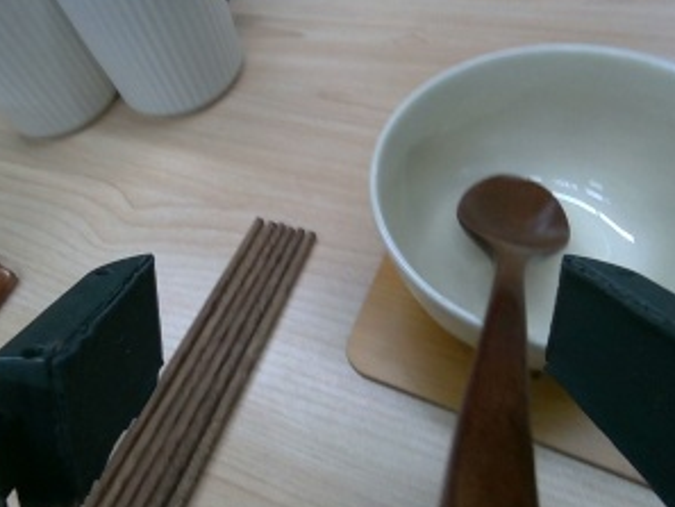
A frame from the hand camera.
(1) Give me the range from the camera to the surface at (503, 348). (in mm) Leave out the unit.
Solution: 99
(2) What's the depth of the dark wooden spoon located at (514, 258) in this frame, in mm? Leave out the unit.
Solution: 174
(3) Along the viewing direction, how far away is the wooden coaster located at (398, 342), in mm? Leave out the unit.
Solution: 205
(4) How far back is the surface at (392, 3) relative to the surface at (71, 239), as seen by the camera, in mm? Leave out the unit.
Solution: 65
